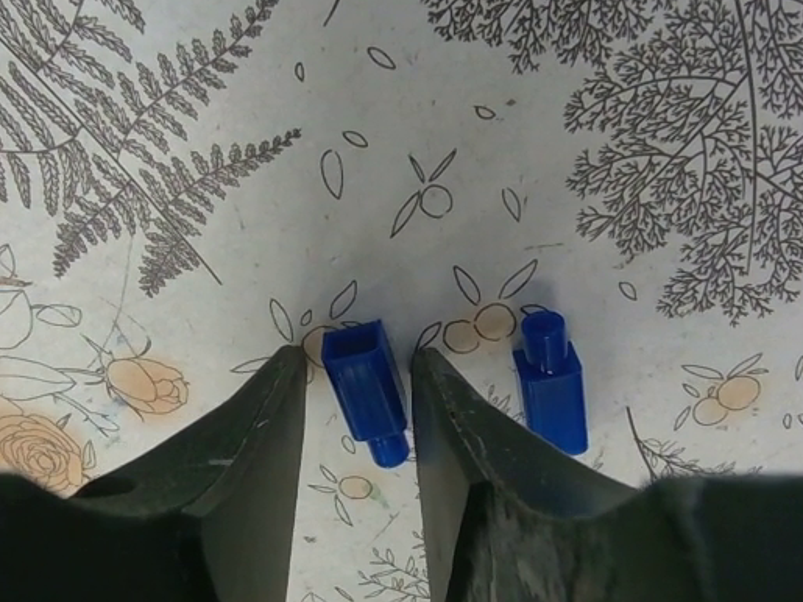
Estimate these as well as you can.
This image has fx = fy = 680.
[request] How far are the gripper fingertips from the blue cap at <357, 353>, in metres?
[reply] 0.008
